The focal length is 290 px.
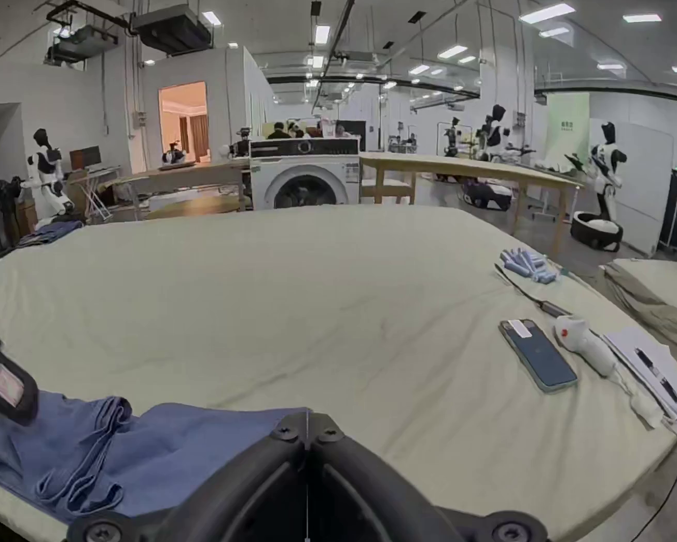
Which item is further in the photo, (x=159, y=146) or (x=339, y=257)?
(x=159, y=146)

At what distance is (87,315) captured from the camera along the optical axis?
15.38 inches

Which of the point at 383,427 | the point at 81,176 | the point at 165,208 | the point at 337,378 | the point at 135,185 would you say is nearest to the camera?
the point at 383,427

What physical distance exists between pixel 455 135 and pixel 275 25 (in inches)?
224.22

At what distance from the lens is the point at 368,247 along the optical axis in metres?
0.712

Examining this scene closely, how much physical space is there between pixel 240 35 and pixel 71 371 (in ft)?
31.218

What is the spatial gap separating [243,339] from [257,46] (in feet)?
30.519

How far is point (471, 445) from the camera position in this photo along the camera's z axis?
0.233 meters

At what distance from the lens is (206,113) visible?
17.230 ft

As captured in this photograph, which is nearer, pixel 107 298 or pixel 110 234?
pixel 107 298

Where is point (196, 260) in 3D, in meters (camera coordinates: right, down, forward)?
(-0.327, -0.027, 0.631)

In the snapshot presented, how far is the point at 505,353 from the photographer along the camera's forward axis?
0.357 meters

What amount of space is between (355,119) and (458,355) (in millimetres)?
7872

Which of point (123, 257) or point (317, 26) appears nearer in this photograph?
point (123, 257)

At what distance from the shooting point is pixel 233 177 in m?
1.605

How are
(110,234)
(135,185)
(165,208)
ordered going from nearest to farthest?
(110,234), (135,185), (165,208)

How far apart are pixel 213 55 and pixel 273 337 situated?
679.1cm

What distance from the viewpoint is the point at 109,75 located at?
3.811 m

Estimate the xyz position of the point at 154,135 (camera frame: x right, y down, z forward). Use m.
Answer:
(-3.908, -3.025, 5.149)

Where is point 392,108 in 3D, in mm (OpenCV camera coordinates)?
(1496, -4223, 6921)

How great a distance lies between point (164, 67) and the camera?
4.577 m

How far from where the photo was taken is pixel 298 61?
6.852m

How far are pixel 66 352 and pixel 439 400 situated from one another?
51.4 centimetres
